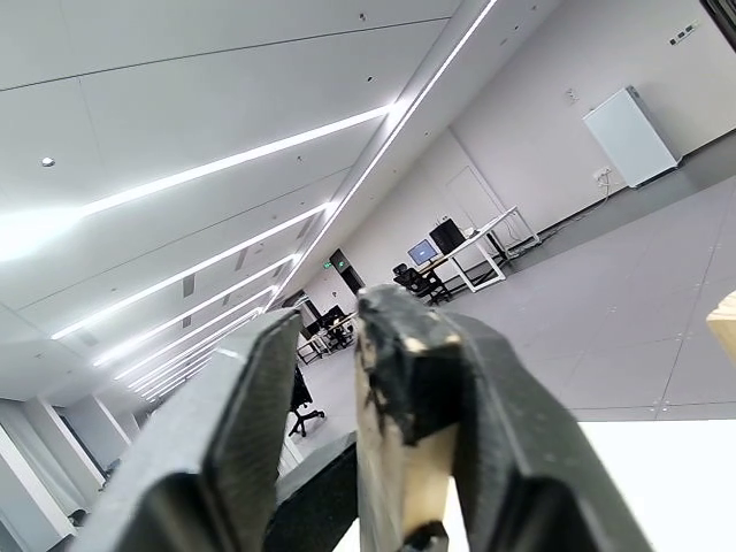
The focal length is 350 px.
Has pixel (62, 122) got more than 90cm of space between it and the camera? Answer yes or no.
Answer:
yes
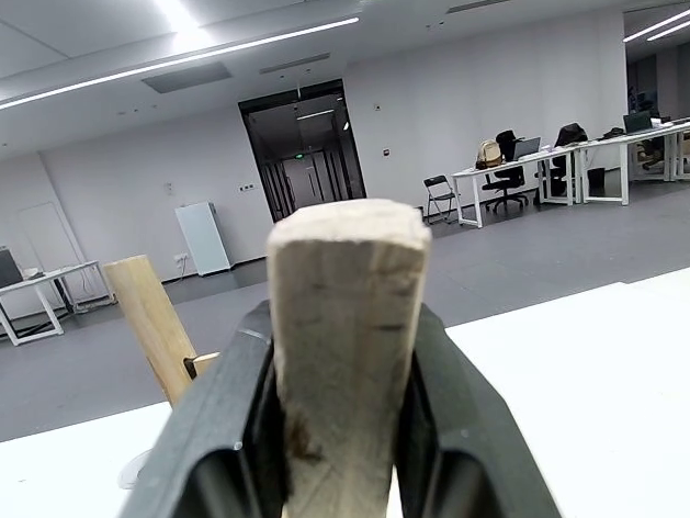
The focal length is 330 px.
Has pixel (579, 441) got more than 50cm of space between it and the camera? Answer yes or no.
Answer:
no
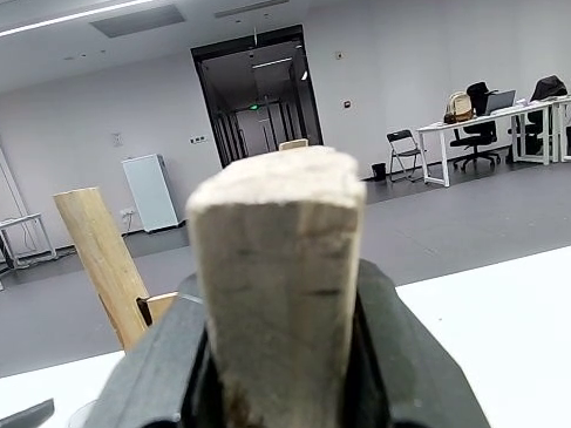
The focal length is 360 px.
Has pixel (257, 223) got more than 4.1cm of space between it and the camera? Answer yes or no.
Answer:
yes
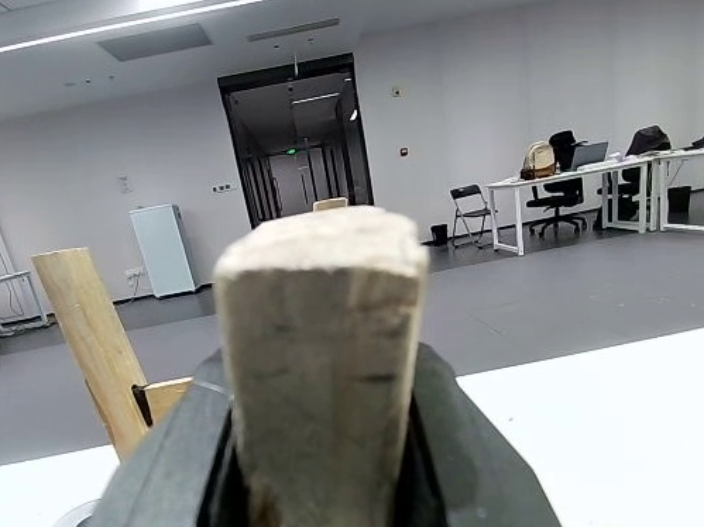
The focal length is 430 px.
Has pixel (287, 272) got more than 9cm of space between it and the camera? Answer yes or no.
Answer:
no
